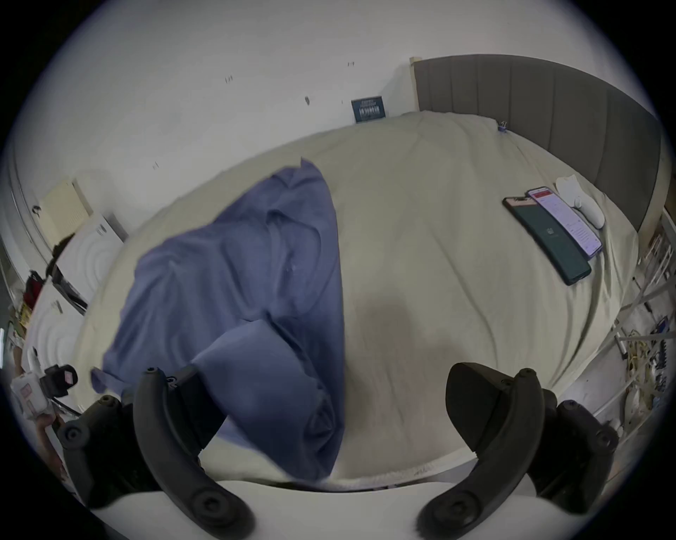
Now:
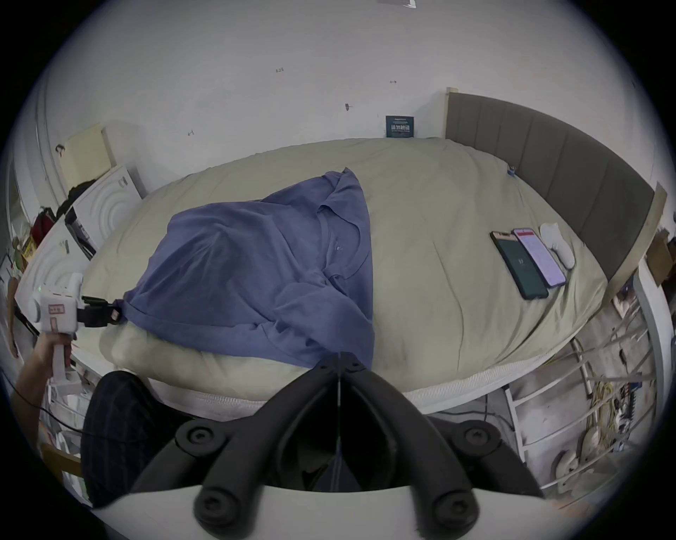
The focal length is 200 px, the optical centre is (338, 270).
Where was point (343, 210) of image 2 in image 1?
[299, 211]
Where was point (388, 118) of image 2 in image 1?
[354, 103]
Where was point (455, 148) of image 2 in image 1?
[433, 117]
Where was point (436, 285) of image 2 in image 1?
[446, 298]
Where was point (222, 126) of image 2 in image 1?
[184, 152]
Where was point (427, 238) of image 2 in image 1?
[421, 225]
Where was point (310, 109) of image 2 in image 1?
[268, 113]
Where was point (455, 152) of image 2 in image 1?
[433, 120]
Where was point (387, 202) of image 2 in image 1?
[359, 189]
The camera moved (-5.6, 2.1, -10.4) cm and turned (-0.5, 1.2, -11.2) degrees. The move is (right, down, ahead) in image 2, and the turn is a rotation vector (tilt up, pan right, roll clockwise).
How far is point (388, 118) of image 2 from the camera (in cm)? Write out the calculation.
In image 1: (354, 103)
Lens distortion: too large to triangulate
Depth ≈ 93.7 cm
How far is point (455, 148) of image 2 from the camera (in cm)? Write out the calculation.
In image 1: (433, 117)
Lens distortion: too large to triangulate
Depth ≈ 68.7 cm
